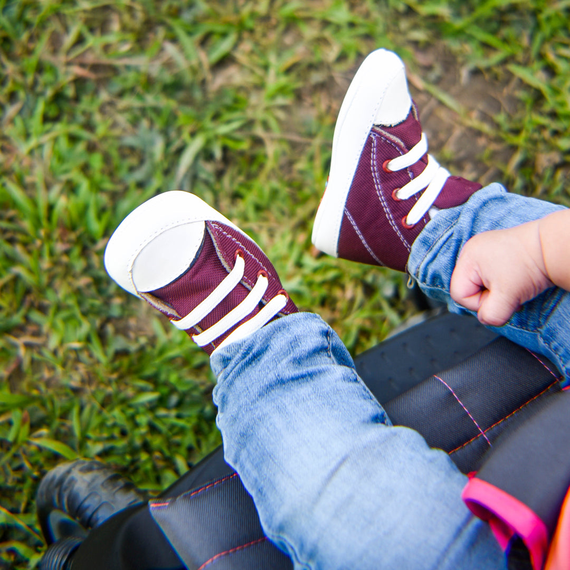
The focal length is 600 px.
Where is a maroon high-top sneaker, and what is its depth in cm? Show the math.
Pixel: (382, 171)
Opposite edges: (377, 263), (387, 51)
Span in pixels = √((387 - 377)² + (263 - 51)²) = 212 px
Actual span ≈ 11.0 cm
Distance from the camera = focal length · actual span / span in pixels = 600 · 11.0 / 212 = 31.1 cm
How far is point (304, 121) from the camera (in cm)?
38.6
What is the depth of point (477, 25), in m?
0.40
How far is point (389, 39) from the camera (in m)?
0.39
